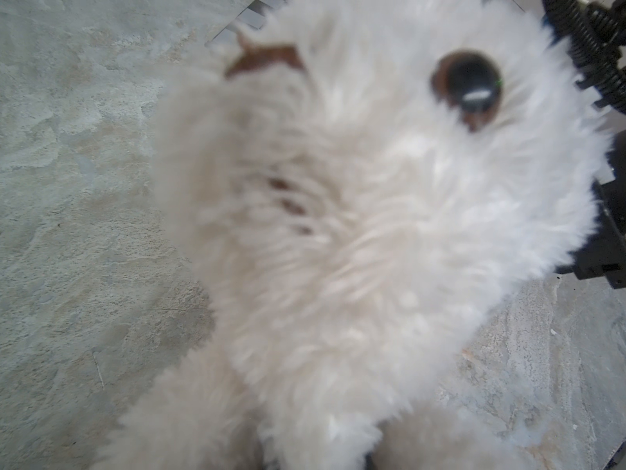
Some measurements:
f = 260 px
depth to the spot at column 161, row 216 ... 22.8 centimeters.
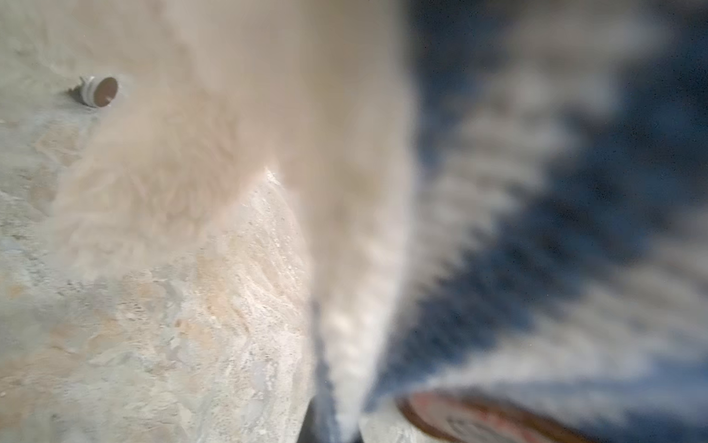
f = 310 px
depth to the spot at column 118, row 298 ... 18.0 centimeters.
